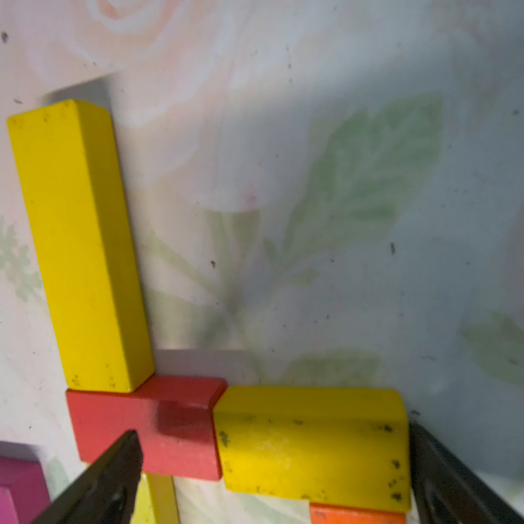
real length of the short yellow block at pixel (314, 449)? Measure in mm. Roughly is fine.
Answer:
58
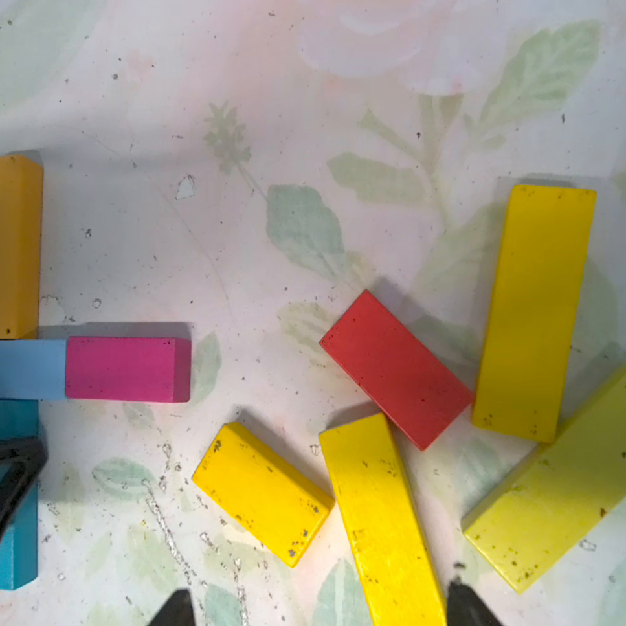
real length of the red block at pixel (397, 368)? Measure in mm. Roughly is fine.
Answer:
59
